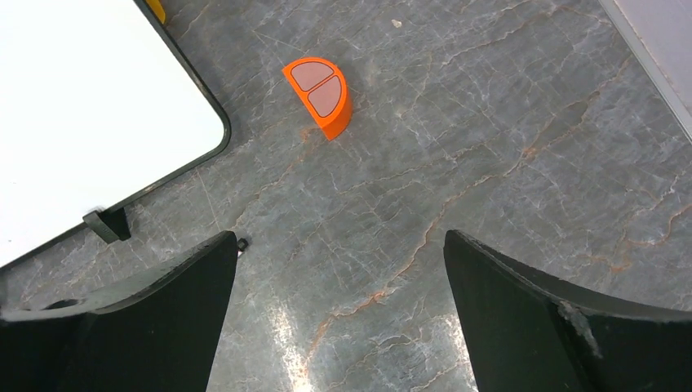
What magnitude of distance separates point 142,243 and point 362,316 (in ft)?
0.687

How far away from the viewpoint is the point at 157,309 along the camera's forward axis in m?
0.086

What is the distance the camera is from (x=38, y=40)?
228 millimetres

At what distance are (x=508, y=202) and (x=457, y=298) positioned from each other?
6.24 inches

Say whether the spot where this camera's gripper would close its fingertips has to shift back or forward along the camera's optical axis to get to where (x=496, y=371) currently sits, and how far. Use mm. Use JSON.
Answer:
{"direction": "back", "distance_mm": 49}

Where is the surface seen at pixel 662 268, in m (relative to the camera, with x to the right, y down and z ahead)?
(0.222, 0.049, 0.243)

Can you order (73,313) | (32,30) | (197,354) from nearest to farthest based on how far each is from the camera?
(73,313)
(197,354)
(32,30)

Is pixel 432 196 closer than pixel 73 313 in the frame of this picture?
No

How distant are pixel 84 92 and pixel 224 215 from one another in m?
0.135

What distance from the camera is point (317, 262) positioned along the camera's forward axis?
28.7 cm

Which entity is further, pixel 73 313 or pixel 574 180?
pixel 574 180

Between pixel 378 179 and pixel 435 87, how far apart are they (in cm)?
9.1

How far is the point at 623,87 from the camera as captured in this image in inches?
10.52

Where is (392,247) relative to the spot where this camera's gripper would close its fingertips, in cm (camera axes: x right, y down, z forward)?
(3.9, 2.2, 12.9)

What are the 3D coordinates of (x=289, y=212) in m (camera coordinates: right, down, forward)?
(-0.046, 0.013, 0.298)

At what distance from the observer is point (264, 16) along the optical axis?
0.336 meters

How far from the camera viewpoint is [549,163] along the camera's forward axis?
0.878 ft

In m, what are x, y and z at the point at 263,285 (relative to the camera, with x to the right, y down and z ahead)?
(-0.067, 0.073, 0.292)

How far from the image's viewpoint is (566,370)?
68 mm

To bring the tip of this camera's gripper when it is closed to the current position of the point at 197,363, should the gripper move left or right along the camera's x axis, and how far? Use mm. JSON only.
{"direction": "left", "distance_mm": 45}

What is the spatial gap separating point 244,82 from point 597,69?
297 millimetres

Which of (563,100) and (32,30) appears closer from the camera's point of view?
(32,30)

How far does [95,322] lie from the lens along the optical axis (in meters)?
0.065

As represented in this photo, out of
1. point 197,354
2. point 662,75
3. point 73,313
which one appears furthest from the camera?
point 662,75

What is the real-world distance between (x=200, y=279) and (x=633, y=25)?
0.356 meters

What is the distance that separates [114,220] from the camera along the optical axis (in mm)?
309

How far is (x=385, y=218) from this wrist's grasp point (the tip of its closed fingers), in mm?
138
